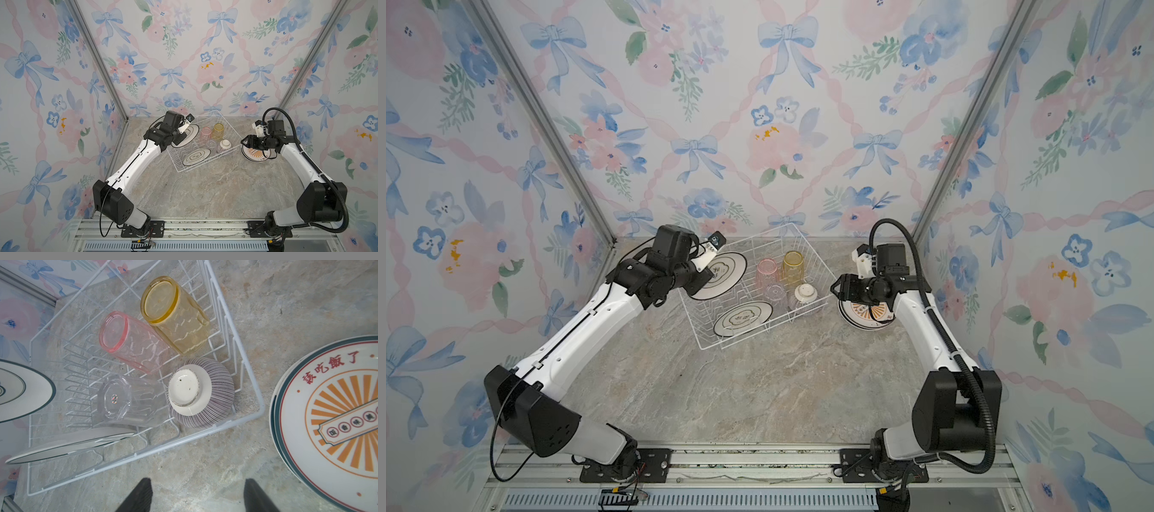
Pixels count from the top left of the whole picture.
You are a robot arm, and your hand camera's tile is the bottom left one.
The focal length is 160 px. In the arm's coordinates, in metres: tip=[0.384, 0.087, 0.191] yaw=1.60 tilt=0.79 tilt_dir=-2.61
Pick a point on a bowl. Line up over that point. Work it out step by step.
Bowl: at (201, 395)
Spot straight below the gripper: (245, 451)
Gap right in the image ≈ -0.040 m
Gap up in the image ≈ 0.072 m
Image right, in the arm's axes = (cos(yaw), sin(yaw)) = (cos(1.60), sin(1.60)) = (-0.029, 1.000)
Image up, in the arm's axes = (-sin(yaw), cos(yaw)) = (-1.000, -0.029)
Move = gap right × image right + gap up × image up = -0.040 × (-0.029, 1.000) + 0.072 × (-1.000, -0.029) = (-0.071, -0.042) m
Goal = tip + move = (0.384, 0.087) + (-0.071, -0.042) = (0.313, 0.045) m
Length of the move = √((-0.071)² + (-0.042)²) = 0.082 m
Lined up already (within 0.02 m)? 0.082 ≥ 0.02, so no
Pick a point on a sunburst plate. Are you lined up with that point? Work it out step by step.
Sunburst plate: at (362, 425)
Spot straight below the gripper: (245, 451)
Gap right in the image ≈ 0.131 m
Gap up in the image ≈ 0.034 m
Image right, in the arm's axes = (cos(yaw), sin(yaw)) = (cos(1.60), sin(1.60)) = (-0.029, 1.000)
Image up, in the arm's axes = (-sin(yaw), cos(yaw)) = (-1.000, -0.029)
Move = gap right × image right + gap up × image up = 0.131 × (-0.029, 1.000) + 0.034 × (-1.000, -0.029) = (-0.038, 0.130) m
Goal = tip + move = (0.384, 0.087) + (-0.038, 0.130) = (0.346, 0.217) m
Length of the move = √((-0.038)² + 0.130²) = 0.135 m
Lined up (within 0.02 m)? 0.135 ≥ 0.02, so no
